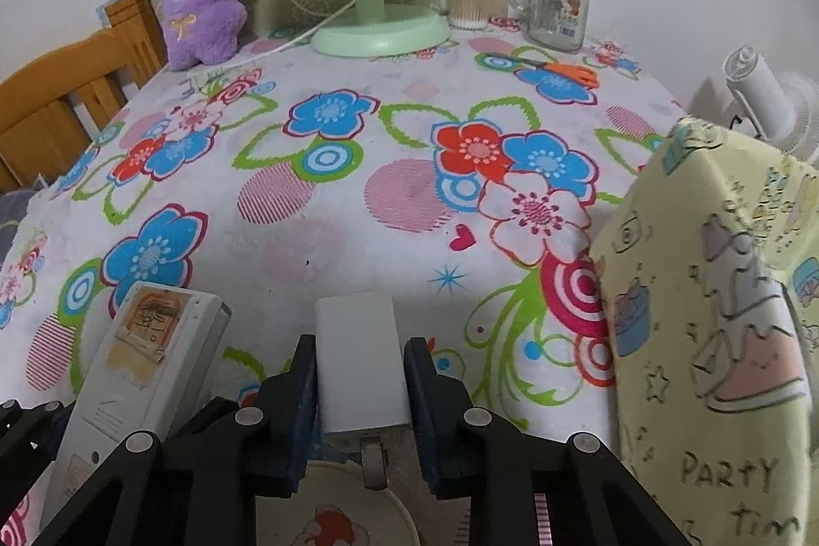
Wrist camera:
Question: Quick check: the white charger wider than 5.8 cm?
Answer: no

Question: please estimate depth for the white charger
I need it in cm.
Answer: 10.1 cm

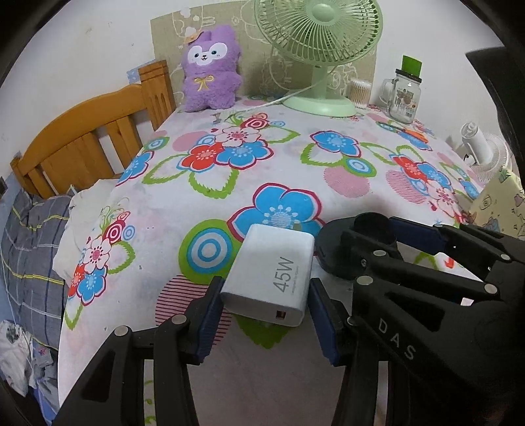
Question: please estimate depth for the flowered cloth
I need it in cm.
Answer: 20.7 cm

